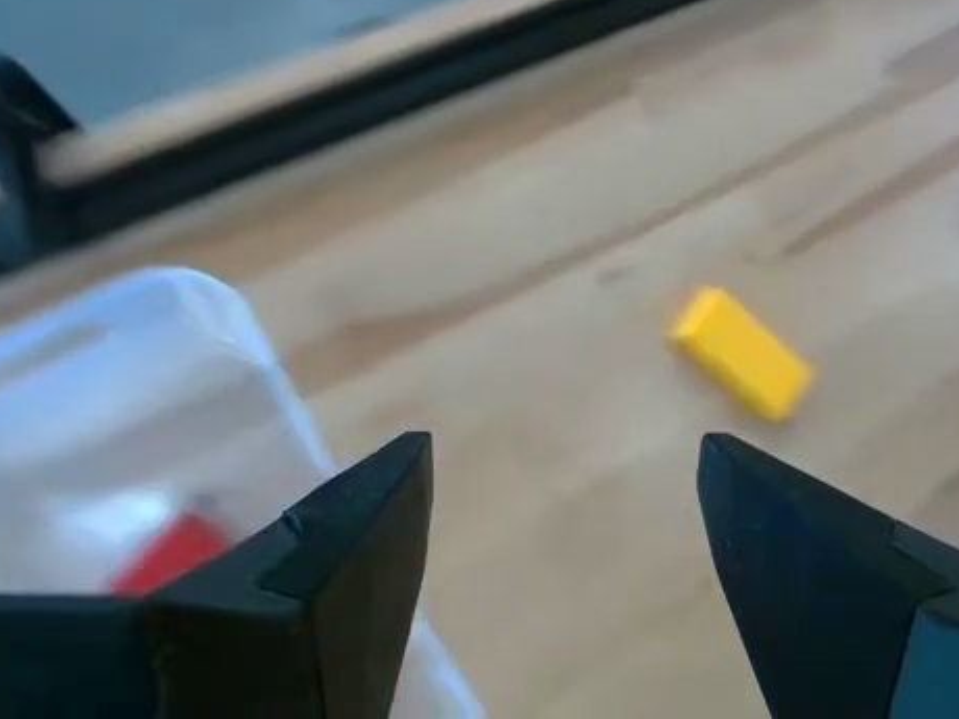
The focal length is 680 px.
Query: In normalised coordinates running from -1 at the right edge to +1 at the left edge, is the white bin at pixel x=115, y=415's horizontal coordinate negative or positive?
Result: positive
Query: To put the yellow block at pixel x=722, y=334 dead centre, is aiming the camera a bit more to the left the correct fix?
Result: no
